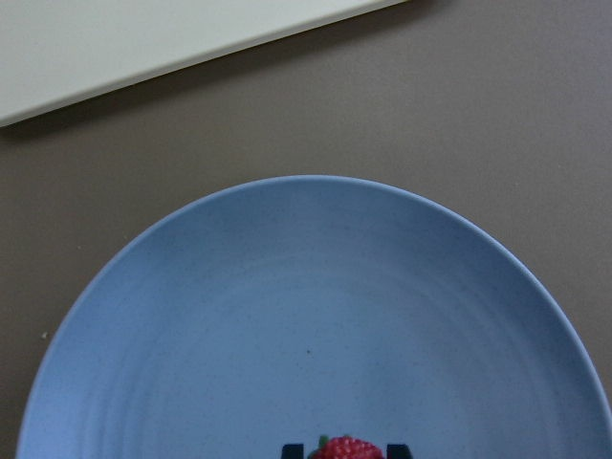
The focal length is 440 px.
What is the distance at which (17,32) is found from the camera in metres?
0.253

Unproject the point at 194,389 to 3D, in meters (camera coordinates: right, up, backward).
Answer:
(-0.049, -0.071, -0.193)

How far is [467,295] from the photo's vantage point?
18.9cm

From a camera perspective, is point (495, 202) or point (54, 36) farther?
point (54, 36)

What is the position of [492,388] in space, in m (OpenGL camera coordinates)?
(0.077, -0.067, -0.183)

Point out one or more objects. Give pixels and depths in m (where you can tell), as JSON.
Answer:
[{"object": "plate", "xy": [287, 287], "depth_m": 0.202}, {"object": "strawberry", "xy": [345, 448]}]

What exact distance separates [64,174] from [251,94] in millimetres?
106

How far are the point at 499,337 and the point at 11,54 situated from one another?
293 mm

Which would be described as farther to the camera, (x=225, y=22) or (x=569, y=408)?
(x=225, y=22)

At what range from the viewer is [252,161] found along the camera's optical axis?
0.225 metres

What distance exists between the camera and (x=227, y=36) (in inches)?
9.55

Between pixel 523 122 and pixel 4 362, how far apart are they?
27.7cm

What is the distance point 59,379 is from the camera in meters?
0.174

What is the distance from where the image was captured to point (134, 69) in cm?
24.0

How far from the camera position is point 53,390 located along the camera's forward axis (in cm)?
17.2

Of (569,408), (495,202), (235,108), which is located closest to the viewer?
(569,408)

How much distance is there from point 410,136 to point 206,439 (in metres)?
0.170

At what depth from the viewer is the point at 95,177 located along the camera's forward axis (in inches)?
8.99
